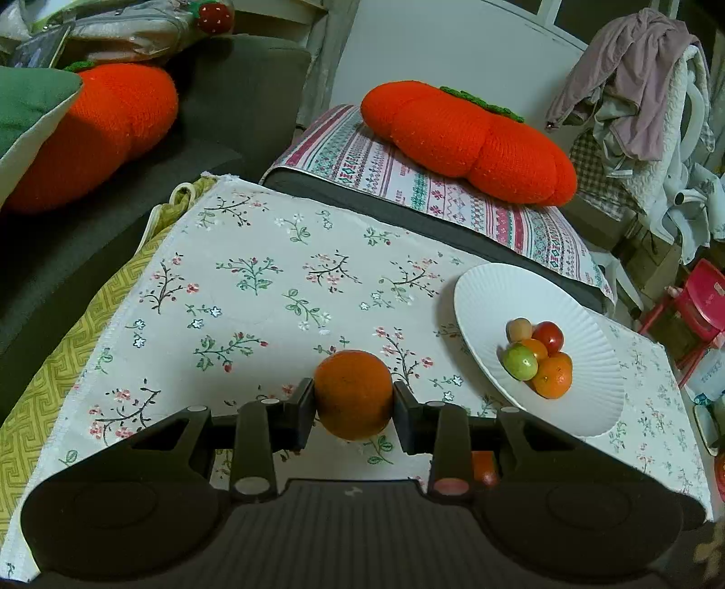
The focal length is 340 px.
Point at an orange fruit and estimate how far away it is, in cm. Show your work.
Pixel: (353, 383)
Edges: (350, 350), (356, 439)
Size in the image = sqrt((356 - 350)**2 + (439 - 350)**2) = 89 px
Real size ~ 3.9 cm
Distance from the camera = focal length * real size / size in the image = 340 * 3.9 / 89 = 14.9 cm
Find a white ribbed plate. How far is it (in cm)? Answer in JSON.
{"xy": [492, 293], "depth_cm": 32.9}
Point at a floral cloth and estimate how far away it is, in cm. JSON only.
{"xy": [263, 283], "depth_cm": 28.2}
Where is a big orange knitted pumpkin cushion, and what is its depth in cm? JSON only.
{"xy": [444, 132], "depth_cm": 37.1}
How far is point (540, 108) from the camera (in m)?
1.372
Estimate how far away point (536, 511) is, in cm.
4.8
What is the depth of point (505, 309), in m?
0.331
